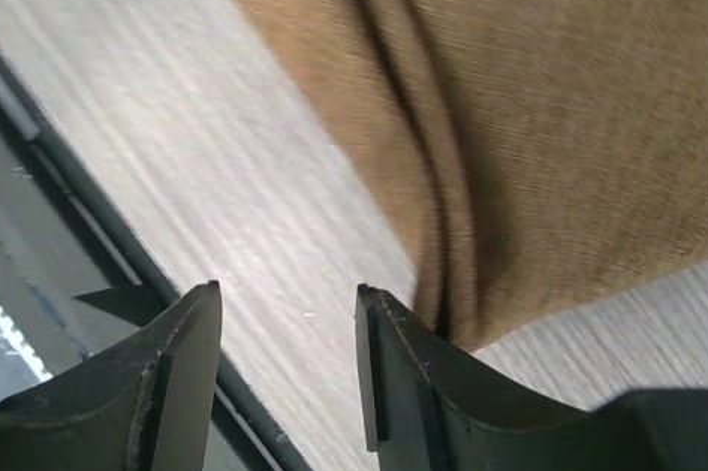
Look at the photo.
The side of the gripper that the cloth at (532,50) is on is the right.
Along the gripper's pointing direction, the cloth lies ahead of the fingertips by 0.05 m.
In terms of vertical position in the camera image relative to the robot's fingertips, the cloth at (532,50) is further up.
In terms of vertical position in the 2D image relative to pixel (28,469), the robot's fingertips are further up.
